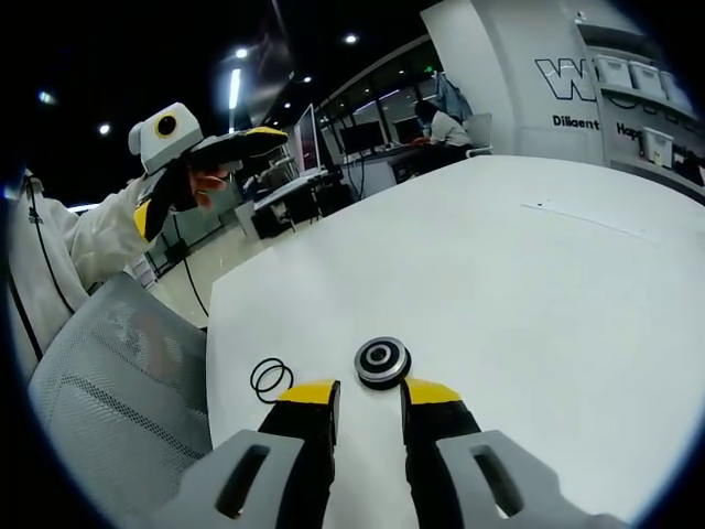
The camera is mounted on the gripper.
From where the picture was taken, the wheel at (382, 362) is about 16.1 cm away.
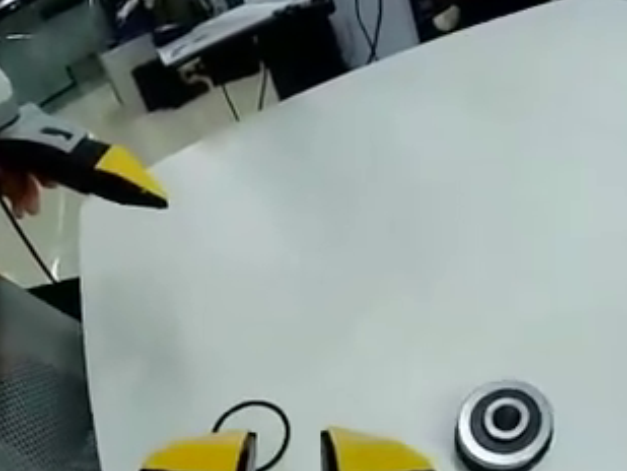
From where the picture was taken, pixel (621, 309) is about 19.1 cm away.
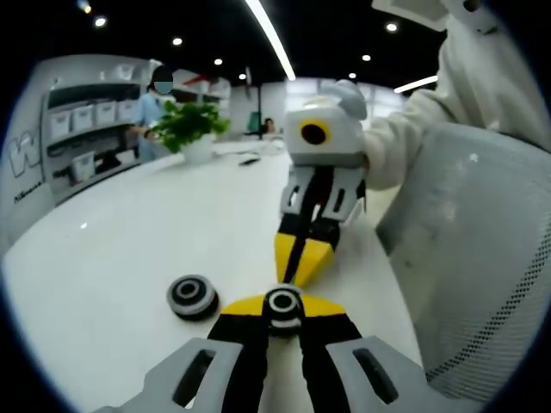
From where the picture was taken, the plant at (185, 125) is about 62.0 cm away.
